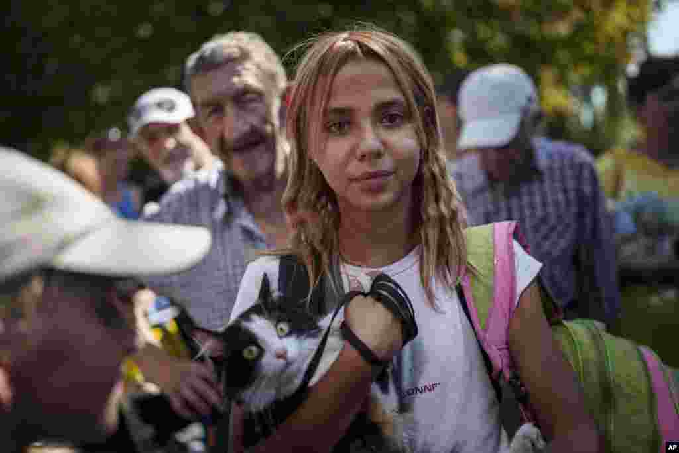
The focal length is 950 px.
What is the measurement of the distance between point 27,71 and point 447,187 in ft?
51.3

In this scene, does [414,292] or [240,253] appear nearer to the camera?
[414,292]

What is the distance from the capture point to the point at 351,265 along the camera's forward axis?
8.07ft

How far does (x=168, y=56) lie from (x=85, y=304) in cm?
1251

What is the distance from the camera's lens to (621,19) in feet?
43.1

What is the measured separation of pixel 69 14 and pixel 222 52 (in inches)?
457

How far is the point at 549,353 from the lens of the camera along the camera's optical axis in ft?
7.52

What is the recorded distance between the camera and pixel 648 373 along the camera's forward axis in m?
2.49

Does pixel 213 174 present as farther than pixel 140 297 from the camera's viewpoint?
Yes

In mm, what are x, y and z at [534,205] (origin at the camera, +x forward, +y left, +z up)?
(4891, -1002, 109)

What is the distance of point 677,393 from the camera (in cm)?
246

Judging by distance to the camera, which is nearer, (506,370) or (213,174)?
(506,370)

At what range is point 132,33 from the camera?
13867 millimetres

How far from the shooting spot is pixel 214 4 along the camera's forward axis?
13516 mm

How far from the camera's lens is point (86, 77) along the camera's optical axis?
14.8 metres

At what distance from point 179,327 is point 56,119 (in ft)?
46.9

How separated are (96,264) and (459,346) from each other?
1094 millimetres

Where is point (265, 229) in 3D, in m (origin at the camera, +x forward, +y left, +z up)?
(3.74, 0.29, -0.01)

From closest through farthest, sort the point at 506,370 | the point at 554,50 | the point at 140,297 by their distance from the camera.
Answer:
the point at 140,297, the point at 506,370, the point at 554,50

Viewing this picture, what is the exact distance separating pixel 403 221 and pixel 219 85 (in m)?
1.45

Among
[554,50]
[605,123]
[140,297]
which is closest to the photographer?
[140,297]

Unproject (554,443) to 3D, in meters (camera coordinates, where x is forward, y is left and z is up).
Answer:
(2.21, -0.50, -0.51)

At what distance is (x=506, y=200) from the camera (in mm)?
4973
